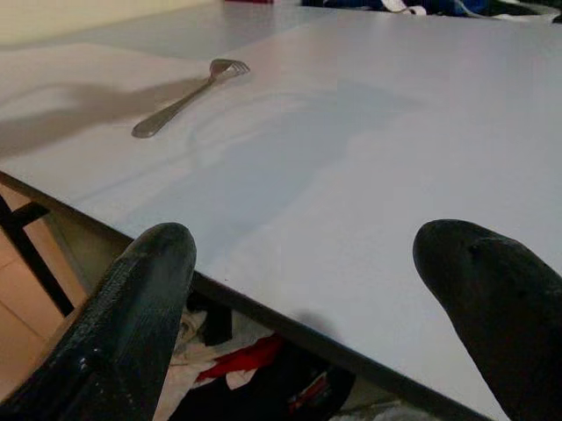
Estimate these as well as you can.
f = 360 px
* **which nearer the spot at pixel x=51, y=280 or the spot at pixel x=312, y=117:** The spot at pixel x=312, y=117
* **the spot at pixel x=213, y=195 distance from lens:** 23.0 centimetres
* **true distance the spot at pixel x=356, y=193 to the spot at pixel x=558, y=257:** 10.7 centimetres
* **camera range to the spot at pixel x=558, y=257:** 17.3 centimetres
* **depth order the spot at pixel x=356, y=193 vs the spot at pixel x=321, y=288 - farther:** The spot at pixel x=356, y=193
